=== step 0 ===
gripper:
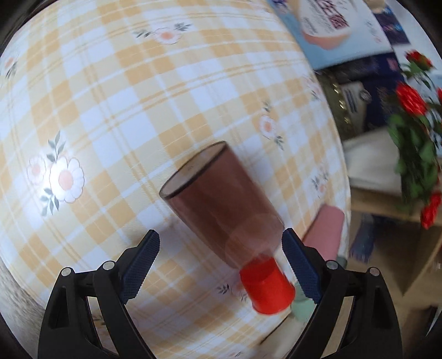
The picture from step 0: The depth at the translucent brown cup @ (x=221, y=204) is 108 mm.
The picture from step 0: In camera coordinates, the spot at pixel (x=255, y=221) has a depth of 120 mm.
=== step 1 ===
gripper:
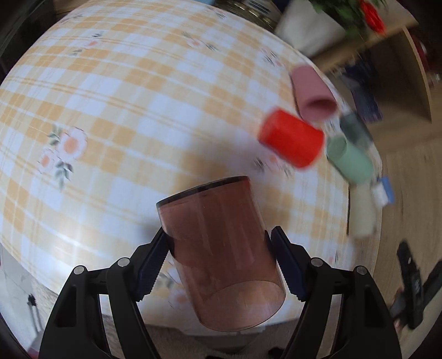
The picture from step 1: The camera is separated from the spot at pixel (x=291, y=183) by 225 mm.
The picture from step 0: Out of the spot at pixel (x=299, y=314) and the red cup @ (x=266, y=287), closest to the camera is the red cup @ (x=266, y=287).
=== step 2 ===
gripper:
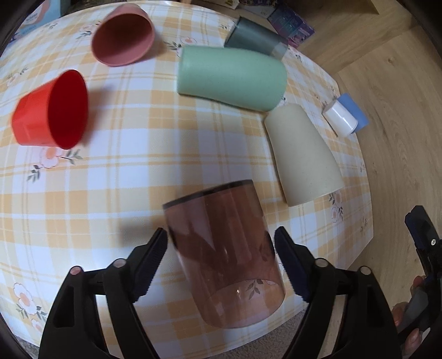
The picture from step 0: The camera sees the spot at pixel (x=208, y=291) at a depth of 182 mm.
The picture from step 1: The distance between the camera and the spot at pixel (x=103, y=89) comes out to 139 mm.
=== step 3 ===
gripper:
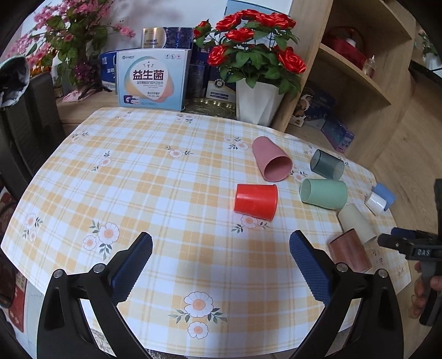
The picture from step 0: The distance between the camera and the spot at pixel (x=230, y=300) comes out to 201 mm.
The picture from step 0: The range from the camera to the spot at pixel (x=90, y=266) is 115 mm.
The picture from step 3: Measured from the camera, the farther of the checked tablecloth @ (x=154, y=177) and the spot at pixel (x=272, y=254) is the checked tablecloth @ (x=154, y=177).
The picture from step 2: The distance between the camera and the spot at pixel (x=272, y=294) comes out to 82 mm.
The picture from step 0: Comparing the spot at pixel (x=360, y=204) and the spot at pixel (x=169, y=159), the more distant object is the spot at pixel (x=360, y=204).
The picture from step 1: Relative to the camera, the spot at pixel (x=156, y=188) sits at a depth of 154 mm.
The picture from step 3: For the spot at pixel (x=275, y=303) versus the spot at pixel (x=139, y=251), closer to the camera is the spot at pixel (x=139, y=251).
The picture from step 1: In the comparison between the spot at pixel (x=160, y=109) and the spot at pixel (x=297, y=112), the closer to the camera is the spot at pixel (x=160, y=109).
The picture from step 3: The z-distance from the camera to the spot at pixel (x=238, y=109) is 553 mm.
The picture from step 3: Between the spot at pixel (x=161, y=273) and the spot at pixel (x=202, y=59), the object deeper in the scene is the spot at pixel (x=202, y=59).
